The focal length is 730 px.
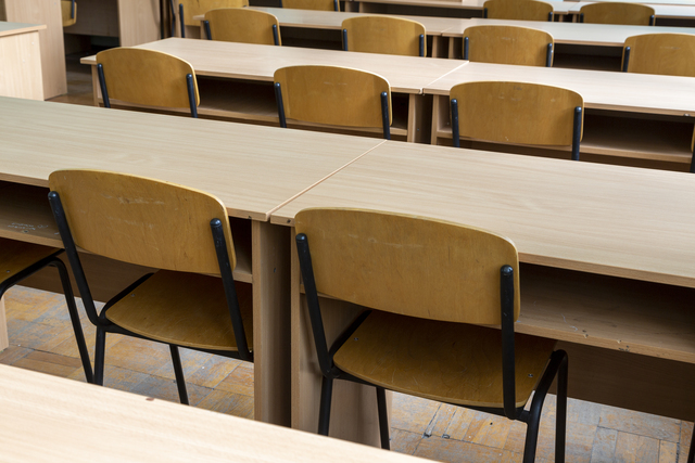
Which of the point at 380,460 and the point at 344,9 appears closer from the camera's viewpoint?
the point at 380,460

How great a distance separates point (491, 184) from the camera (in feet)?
5.33

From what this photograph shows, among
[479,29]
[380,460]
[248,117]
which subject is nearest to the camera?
[380,460]

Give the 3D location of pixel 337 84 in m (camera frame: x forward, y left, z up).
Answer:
(2.70, 0.04, 0.55)

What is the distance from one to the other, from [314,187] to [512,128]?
1186mm

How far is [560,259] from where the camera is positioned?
1.24 meters

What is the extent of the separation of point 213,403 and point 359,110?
1198 millimetres

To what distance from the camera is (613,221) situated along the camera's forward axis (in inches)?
55.8

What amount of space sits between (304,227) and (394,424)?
1.05 m

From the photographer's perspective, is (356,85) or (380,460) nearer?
(380,460)

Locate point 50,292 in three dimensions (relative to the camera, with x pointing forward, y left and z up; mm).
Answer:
(2740, 1116, -229)

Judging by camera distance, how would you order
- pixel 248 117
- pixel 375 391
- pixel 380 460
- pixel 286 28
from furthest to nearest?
pixel 286 28, pixel 248 117, pixel 375 391, pixel 380 460

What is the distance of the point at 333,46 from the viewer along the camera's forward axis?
17.7ft

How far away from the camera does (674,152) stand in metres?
2.71

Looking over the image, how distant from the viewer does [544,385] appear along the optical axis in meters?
1.46

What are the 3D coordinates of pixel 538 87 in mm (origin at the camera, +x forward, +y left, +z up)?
(2451, -641, 485)

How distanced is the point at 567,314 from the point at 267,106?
2154 millimetres

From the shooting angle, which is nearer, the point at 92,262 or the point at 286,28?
the point at 92,262

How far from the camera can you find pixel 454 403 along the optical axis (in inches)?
56.4

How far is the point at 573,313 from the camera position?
1.43 metres

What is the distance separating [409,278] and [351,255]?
4.5 inches

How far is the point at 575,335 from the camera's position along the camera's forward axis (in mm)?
1350

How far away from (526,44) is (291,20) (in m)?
1.56
